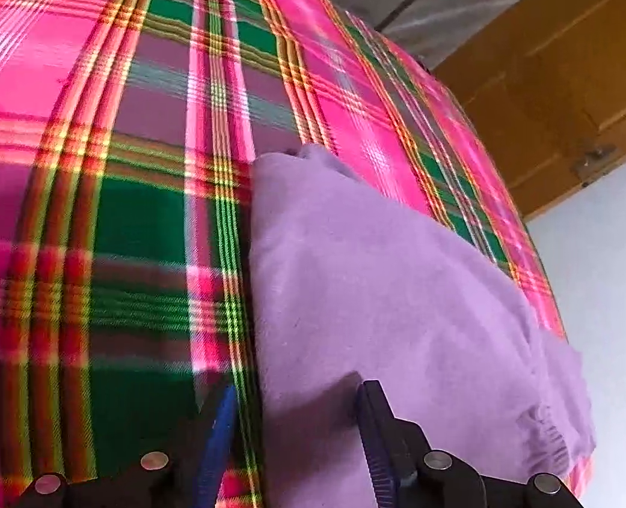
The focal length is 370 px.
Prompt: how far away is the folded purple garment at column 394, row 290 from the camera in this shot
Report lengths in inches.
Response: about 6.2 in

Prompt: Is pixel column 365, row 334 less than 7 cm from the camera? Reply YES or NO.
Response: NO

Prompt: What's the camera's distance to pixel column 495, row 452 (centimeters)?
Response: about 16.6 cm

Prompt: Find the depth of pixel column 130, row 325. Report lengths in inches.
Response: about 4.4 in

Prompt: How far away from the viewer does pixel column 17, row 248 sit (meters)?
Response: about 0.097 m

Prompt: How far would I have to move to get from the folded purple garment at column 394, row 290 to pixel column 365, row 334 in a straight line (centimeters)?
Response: about 2.7 cm

